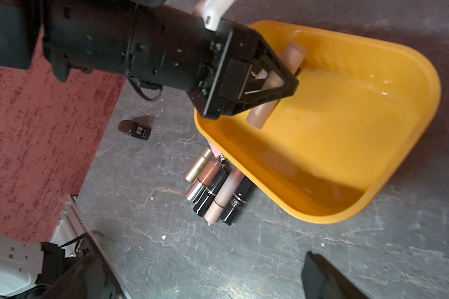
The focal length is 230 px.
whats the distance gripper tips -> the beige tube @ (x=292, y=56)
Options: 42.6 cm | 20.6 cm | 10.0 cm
20.6 cm
